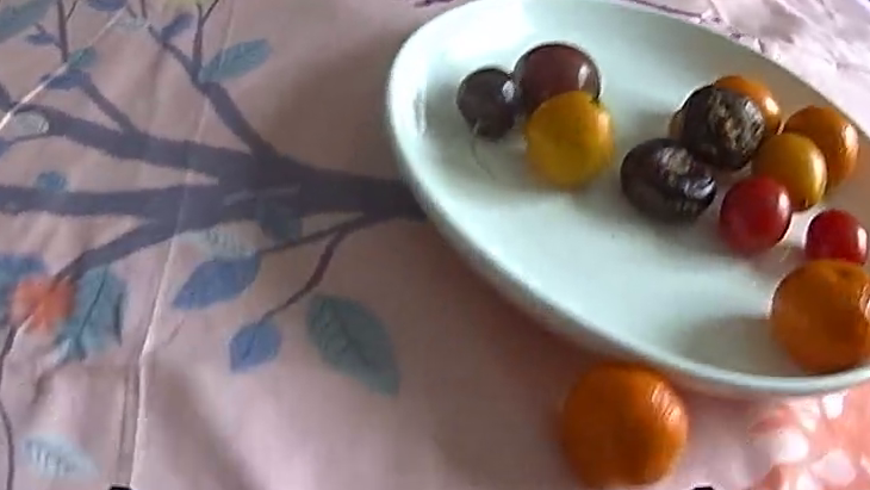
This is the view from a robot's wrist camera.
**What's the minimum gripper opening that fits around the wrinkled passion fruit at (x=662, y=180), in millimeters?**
39 mm

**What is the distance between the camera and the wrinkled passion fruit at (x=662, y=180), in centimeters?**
28.1 cm

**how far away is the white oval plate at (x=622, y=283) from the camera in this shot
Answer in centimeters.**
26.6 cm

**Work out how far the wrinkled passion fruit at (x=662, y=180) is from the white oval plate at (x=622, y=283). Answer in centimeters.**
5.0 cm

